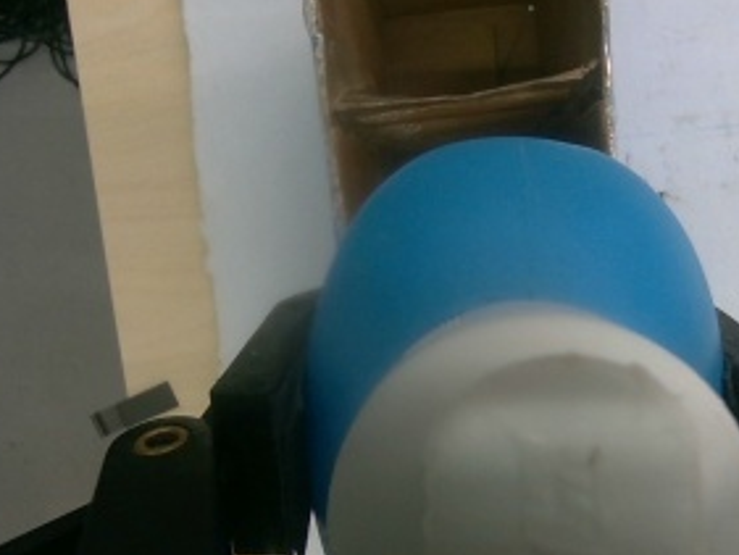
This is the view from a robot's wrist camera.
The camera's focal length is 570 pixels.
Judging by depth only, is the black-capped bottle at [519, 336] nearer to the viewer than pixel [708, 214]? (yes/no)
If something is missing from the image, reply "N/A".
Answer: N/A
At which pixel can you see a white cap, and how far away, in cm? If something is missing from the image, reply "N/A".
Answer: [535, 458], 5.3 cm
